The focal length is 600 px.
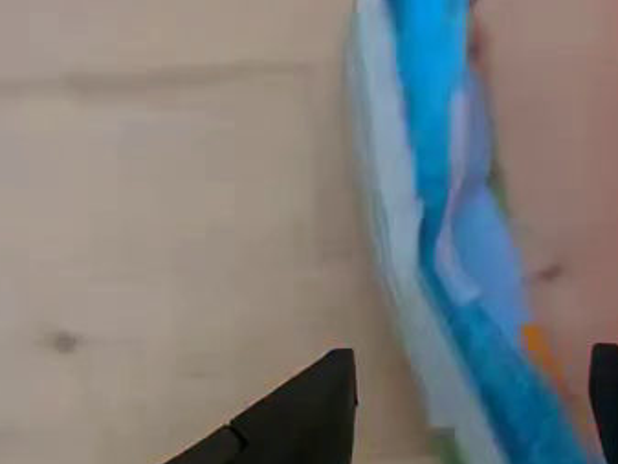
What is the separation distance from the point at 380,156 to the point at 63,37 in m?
0.08

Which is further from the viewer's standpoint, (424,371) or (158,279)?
(158,279)

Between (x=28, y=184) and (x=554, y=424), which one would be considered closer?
(x=554, y=424)

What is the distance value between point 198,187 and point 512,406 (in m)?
0.08

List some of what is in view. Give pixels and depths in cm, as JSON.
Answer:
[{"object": "blue bar", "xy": [457, 294], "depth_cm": 10.9}]

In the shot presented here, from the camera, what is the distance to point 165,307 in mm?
140

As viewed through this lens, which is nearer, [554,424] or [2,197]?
[554,424]

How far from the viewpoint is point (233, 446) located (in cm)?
7.0

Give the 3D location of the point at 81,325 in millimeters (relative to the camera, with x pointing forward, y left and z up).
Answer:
(141, 49, -21)

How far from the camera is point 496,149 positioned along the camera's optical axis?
5.38 inches

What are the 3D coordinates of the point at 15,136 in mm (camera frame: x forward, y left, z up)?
(147, 64, 21)

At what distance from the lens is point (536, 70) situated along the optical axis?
0.450 ft

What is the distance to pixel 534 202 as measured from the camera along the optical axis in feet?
0.44

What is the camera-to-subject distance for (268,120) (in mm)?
142

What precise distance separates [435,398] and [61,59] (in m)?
0.11

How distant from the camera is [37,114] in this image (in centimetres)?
14.7

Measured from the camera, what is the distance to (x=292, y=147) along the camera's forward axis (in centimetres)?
14.1
